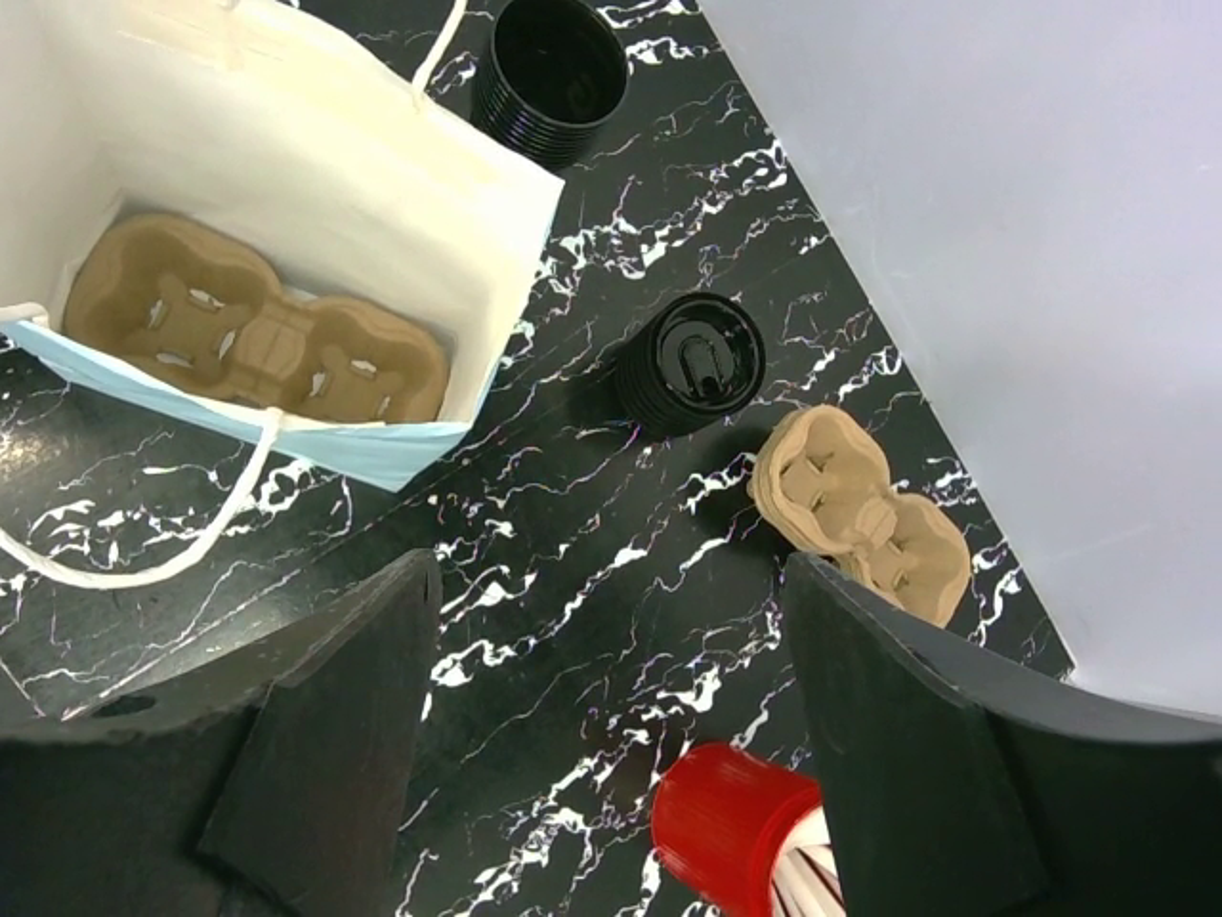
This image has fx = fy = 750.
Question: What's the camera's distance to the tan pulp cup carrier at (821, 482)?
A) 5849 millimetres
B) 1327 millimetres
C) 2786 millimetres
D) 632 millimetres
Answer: D

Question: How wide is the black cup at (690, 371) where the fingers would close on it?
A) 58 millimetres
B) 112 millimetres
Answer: B

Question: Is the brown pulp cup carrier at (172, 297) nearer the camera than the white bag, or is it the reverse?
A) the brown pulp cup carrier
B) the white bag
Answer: B

